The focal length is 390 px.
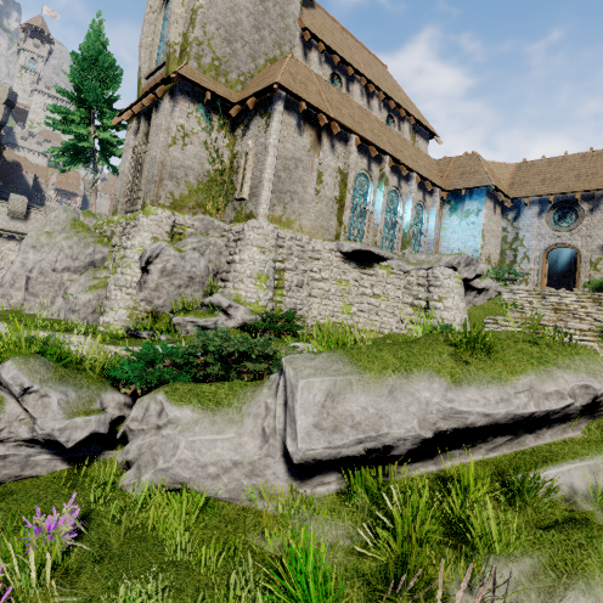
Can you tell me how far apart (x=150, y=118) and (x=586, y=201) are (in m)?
25.0

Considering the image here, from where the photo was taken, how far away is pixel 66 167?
869 inches

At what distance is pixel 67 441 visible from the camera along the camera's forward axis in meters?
6.13

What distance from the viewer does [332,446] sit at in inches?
232

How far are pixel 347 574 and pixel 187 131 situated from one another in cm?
1664

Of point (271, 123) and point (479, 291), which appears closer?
point (271, 123)

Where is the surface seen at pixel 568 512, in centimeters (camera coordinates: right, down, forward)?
(377, 296, 591)

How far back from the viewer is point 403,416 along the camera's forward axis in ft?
19.8

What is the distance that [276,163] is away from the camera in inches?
641

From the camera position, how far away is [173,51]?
16717 millimetres

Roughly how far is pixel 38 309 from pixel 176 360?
13.2 m

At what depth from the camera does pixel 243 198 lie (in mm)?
16746

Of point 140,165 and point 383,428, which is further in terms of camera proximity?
point 140,165

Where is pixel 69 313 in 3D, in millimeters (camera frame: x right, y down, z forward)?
(-8909, 413, 14674)

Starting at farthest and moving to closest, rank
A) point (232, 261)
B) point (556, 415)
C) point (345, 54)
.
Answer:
point (345, 54), point (232, 261), point (556, 415)

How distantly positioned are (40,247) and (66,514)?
19.4 m

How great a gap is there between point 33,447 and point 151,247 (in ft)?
28.3

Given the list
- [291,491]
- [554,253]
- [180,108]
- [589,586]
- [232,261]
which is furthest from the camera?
[554,253]

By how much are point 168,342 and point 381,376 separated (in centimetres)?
797

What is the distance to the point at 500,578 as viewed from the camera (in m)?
4.65

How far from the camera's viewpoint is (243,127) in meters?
17.5

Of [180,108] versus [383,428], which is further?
[180,108]

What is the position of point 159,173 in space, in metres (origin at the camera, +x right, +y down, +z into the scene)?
(-6.18, -5.61, 16.34)
